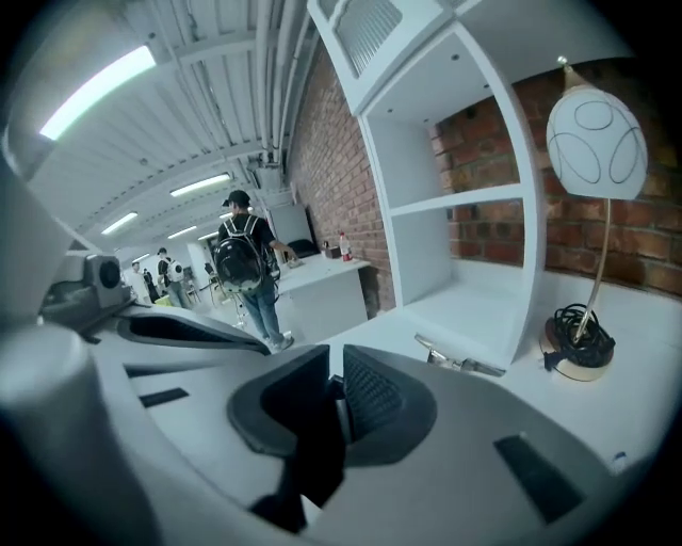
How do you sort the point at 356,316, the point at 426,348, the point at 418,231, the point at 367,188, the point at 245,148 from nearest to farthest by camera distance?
the point at 426,348, the point at 418,231, the point at 367,188, the point at 356,316, the point at 245,148

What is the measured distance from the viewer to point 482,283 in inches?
14.38

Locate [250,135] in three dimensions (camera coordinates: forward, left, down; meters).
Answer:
(2.008, 1.455, -2.163)

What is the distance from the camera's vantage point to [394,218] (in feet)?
1.141

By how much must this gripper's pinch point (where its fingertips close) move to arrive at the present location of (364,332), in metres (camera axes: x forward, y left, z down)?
(0.255, -0.068, 0.101)

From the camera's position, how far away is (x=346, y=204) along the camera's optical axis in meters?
1.168

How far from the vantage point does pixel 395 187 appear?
1.108 ft

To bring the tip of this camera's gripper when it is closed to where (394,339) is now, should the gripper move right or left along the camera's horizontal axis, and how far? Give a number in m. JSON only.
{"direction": "right", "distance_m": 0.123}

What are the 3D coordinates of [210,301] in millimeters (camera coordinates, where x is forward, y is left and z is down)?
(3272, 3151, 835)

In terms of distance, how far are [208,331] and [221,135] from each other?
3.105 meters

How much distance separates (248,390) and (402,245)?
0.382 m

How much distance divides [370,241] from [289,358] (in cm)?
100.0

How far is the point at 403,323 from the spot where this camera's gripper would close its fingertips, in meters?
0.305

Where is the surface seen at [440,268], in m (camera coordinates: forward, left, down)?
(0.431, -0.301, 0.003)

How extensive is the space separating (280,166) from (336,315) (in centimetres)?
325.7

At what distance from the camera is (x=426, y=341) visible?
0.267m

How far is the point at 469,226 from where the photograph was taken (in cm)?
42.8

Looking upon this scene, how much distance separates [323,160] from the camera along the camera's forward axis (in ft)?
4.212

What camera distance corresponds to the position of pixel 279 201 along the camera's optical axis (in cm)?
288.5

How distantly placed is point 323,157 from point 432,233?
4.251 feet

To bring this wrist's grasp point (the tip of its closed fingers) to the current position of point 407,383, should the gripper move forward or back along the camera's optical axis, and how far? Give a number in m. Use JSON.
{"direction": "back", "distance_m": 0.051}

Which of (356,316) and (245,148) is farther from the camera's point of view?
(245,148)

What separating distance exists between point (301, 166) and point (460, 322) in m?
2.412

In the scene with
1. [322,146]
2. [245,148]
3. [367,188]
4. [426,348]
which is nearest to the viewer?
[426,348]

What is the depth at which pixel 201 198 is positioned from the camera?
3.126 m

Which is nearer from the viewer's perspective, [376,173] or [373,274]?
[376,173]
